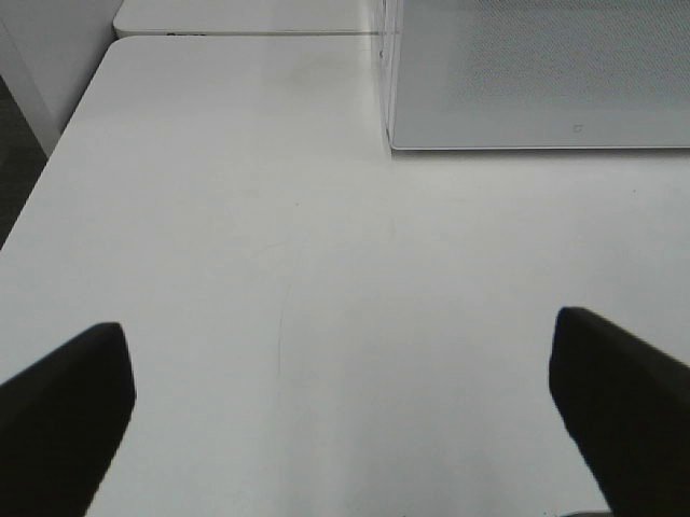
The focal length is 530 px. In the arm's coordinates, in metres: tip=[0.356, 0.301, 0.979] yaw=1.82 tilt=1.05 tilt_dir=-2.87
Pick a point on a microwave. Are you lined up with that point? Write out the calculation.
Microwave: pixel (480, 74)
Going straight down, the gripper lands: below the picture
Error right in the picture: about 0.113 m
Error up in the picture: about 0.336 m
Picture right, in the arm's axes = (cos(yaw), sin(yaw)) = (cos(1.82), sin(1.82)) = (-0.247, 0.969)
Picture up, in the arm's axes = (-sin(yaw), cos(yaw)) = (-0.969, -0.247)
Move = error right * picture right + error up * picture up = 0.113 * (-0.247, 0.969) + 0.336 * (-0.969, -0.247) = (-0.353, 0.027) m
Target = tip + move = (0.356, 0.301) + (-0.353, 0.027) = (0.003, 0.328) m
Length of the move = sqrt((-0.353)^2 + 0.027^2) = 0.354 m
Lined up (within 0.02 m)? 0.354 >= 0.02, so no
